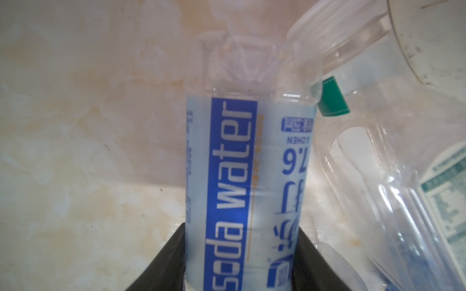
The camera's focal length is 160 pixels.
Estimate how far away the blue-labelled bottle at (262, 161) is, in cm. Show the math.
True size ≈ 4.7 cm
Opposite edges: (186, 161), (307, 161)
Size in the image = 307 - 186 = 121 px
Distance from the camera = focal length × true size / size in the image = 160 × 4.7 / 121 = 6.2 cm
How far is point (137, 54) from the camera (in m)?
0.10
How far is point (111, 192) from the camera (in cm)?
11.7
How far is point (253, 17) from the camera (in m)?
0.11
